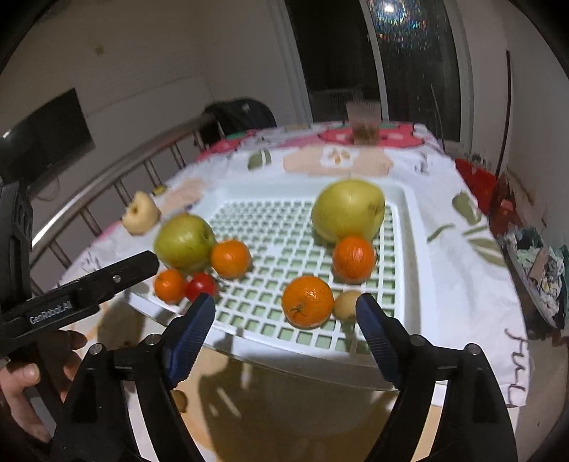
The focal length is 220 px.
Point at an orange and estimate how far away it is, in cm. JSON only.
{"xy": [307, 299], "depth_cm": 15.2}
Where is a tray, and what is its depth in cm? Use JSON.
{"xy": [265, 214], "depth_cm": 30.7}
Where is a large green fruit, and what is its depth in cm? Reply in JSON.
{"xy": [350, 207], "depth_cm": 18.3}
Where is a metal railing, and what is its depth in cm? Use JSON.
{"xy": [111, 178], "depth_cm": 49.0}
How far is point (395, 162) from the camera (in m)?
0.35
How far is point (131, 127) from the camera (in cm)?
128.5
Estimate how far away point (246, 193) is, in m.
0.35
